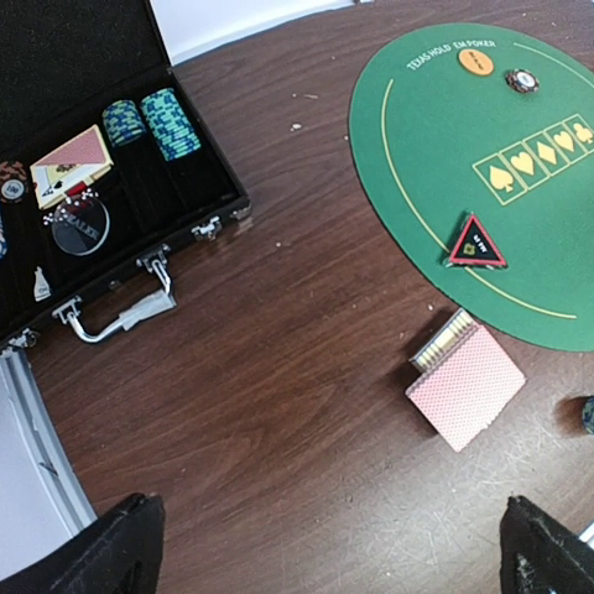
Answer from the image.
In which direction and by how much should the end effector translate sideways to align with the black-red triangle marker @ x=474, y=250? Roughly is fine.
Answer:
For the black-red triangle marker @ x=474, y=250: 0.14 metres to the right.
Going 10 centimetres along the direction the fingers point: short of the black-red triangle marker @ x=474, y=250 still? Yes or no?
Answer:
yes
